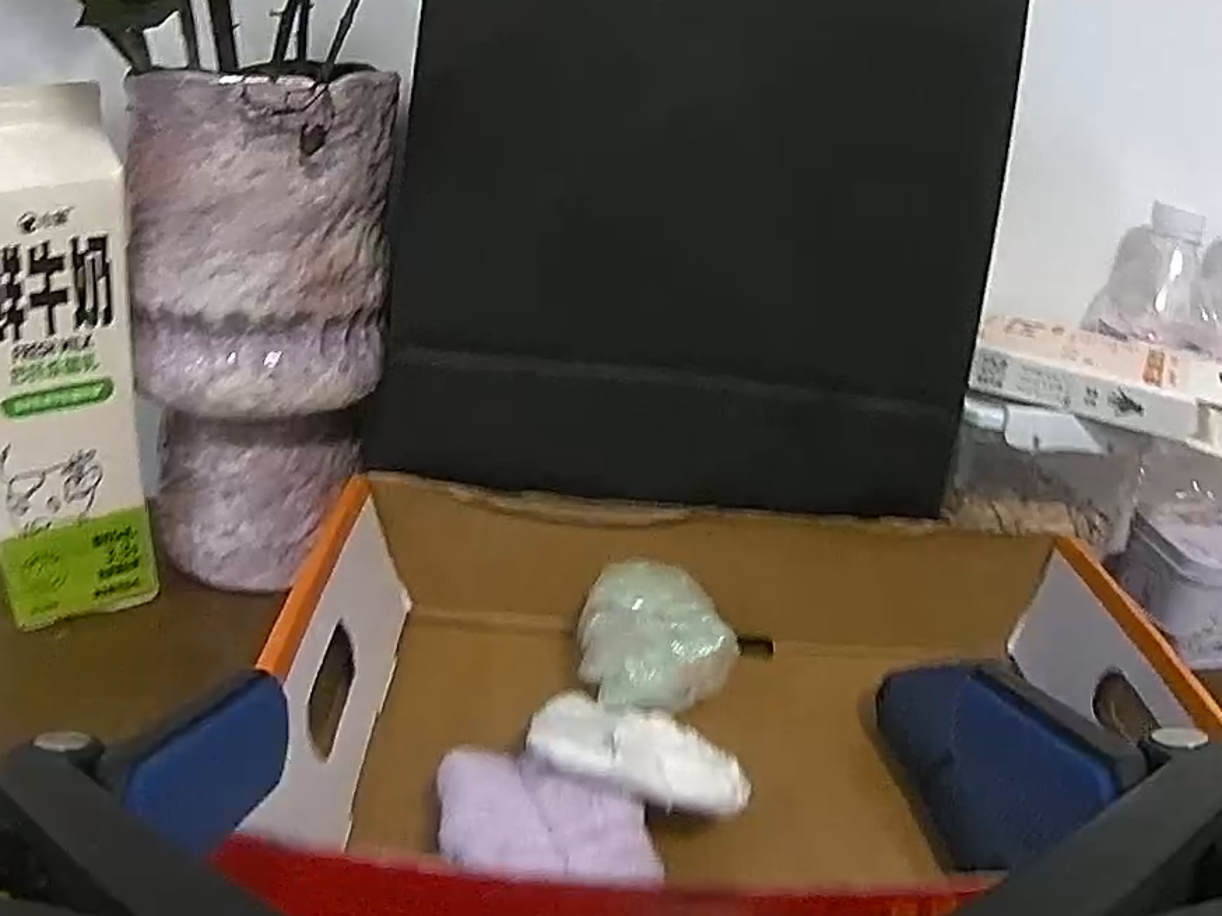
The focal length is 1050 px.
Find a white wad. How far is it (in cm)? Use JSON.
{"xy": [642, 751], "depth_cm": 31.0}
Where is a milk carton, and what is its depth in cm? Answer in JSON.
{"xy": [48, 371], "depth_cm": 38.4}
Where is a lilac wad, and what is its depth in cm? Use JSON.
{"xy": [541, 818], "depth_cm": 29.0}
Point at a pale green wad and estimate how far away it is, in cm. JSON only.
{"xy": [656, 639], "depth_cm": 39.0}
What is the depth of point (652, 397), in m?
0.45
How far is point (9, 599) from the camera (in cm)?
40.2
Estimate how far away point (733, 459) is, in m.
0.45
